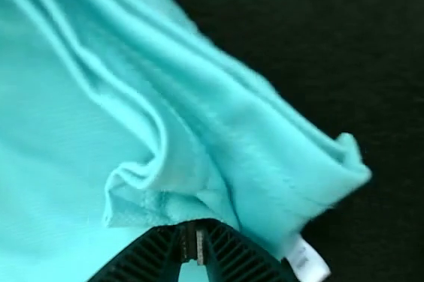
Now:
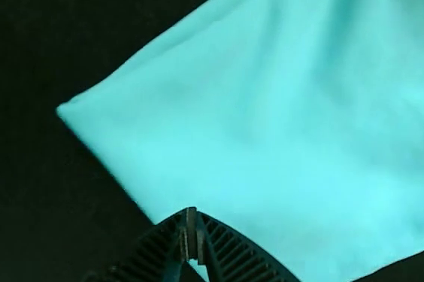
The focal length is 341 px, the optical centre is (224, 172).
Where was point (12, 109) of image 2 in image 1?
out of view
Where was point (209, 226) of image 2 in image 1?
on the gripper
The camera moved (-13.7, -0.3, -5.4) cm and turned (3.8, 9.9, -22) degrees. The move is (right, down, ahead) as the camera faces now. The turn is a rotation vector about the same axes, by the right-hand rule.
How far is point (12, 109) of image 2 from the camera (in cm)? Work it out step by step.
Same point in image 1: out of view, so can't triangulate
Depth by eye ≈ 19.0 cm
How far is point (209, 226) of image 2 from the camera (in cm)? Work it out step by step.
Same point in image 1: it moves with the camera, so can't triangulate
Depth by eye ≈ 12.4 cm
